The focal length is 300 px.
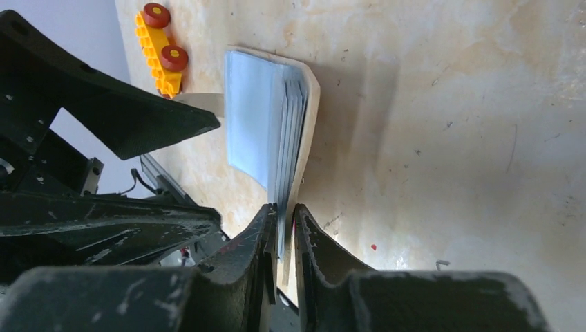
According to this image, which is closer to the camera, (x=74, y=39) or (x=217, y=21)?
(x=217, y=21)

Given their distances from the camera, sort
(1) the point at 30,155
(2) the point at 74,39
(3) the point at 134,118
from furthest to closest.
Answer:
(2) the point at 74,39 > (3) the point at 134,118 > (1) the point at 30,155

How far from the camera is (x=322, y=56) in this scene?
0.524 feet

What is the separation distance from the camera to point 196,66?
12.19 inches

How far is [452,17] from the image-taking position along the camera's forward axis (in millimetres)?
104

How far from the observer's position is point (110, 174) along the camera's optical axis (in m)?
0.723

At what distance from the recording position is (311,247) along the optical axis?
88mm

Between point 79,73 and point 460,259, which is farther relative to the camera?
point 79,73

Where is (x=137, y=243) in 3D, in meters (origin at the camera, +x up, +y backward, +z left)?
(-0.036, -0.141, 0.074)

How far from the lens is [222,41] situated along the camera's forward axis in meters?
0.249

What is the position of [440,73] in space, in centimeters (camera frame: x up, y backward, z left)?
(3.5, -11.1, -5.5)

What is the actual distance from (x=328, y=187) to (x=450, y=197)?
74 mm

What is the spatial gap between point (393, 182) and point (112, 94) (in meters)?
0.165

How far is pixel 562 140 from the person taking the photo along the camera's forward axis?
87mm

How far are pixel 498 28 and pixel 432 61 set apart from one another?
23 mm

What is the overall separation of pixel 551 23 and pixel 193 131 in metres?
0.186

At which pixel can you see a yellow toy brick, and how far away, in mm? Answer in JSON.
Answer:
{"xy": [162, 42], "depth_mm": 334}

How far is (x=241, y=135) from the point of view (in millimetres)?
240
